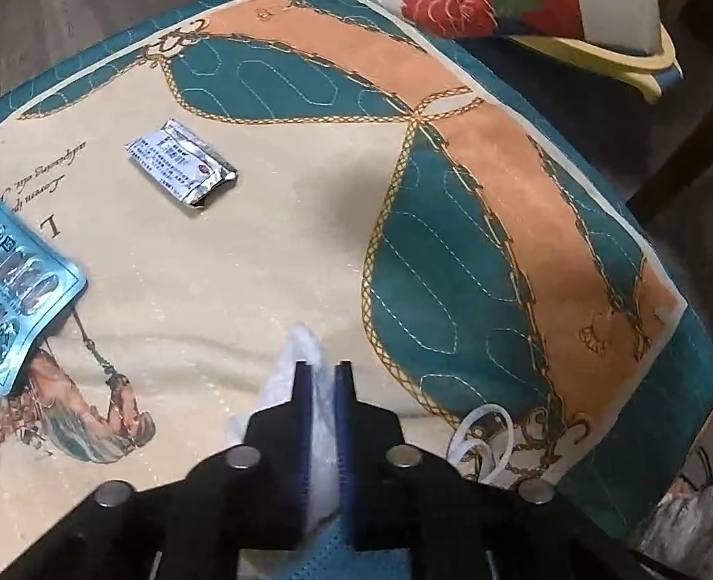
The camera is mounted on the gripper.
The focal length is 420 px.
Input: How far is the patterned mat @ (207,267) from the spot at pixel (466,489) in m? Round it.
Output: 0.13
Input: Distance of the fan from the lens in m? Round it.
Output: no fan visible
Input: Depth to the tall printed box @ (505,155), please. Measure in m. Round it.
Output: tall printed box not found
Input: Camera-to-spot at pixel (139,303) range in m? Round it.
Output: 0.16
